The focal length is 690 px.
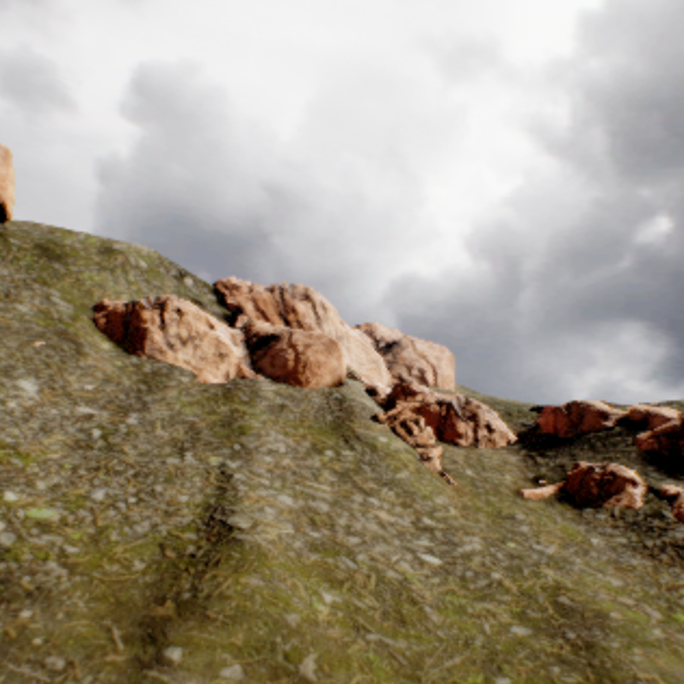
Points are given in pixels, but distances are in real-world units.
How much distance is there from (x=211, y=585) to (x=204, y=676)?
6176 millimetres

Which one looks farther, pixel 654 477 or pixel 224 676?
pixel 654 477

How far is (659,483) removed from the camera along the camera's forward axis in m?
53.3

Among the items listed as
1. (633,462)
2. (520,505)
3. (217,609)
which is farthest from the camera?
(633,462)

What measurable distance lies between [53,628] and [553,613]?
2543 centimetres

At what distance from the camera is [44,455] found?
45.3m

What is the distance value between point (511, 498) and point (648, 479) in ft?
38.0

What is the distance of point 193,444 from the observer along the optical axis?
49.8 metres

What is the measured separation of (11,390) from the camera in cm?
5175

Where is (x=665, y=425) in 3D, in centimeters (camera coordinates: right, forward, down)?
(2816, 5850, 762)

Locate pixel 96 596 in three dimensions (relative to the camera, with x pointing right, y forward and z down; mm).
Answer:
(-11729, 32509, 12414)

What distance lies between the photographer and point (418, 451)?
5758cm

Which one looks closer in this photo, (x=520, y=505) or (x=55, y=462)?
(x=55, y=462)

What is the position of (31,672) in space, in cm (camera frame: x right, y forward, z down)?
(-1253, 2721, 1353)

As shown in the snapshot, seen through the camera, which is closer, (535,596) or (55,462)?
(535,596)

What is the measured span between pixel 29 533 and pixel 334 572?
1657 cm

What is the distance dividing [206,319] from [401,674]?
47975mm

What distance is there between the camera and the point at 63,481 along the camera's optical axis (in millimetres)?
42705

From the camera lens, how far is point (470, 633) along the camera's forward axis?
34.0m

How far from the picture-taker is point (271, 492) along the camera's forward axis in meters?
44.4

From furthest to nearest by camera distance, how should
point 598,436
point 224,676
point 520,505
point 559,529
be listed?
point 598,436
point 520,505
point 559,529
point 224,676

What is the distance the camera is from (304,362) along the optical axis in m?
67.0

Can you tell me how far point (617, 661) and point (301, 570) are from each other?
16.6 meters
